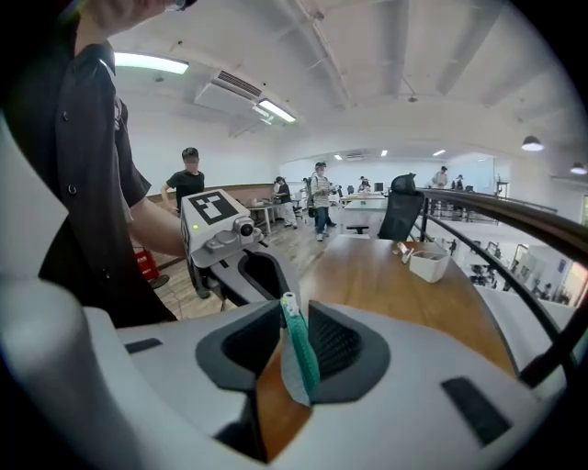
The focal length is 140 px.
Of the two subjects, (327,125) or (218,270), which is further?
(327,125)

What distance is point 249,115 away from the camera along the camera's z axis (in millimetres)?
2498

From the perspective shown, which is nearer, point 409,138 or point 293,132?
point 409,138

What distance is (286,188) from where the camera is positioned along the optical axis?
386.1cm

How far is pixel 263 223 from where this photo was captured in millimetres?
3869

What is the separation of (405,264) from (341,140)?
154.66 inches

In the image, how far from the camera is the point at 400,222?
1.017 meters

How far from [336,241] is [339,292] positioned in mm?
434

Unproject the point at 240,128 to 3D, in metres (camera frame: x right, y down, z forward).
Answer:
(-1.336, -2.581, 2.860)

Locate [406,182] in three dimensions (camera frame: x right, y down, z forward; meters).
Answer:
(0.933, -0.404, 0.920)

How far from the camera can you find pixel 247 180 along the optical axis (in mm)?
3553

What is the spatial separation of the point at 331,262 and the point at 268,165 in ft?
14.079

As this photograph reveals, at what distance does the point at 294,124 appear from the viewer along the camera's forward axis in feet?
11.969

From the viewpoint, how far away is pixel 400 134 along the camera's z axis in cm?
249.7

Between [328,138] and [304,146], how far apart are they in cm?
76.3

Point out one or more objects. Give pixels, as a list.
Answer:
- zipper pouch (299,352)

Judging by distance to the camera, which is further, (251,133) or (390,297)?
(251,133)

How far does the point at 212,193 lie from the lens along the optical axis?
18.5 cm
